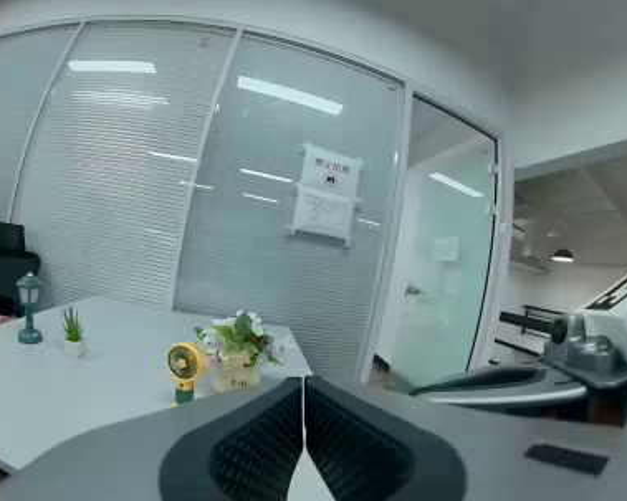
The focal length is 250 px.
From the camera, how far is pixel x=171, y=286? (in millimetres) About 1086 mm.
What's the camera depth reading for the yellow fan? (in millimetres)
If something is missing from the image, reply "null". About 420 mm.
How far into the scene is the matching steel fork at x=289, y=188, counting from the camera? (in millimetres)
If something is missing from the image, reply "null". null
What distance separates the flower pot at x=239, y=346 from pixel x=210, y=349? (in millimetres)
If something is missing from the image, reply "null". About 64 mm.
Need to know the nearer one: pixel x=406, y=301 or pixel x=288, y=33. Pixel x=288, y=33.
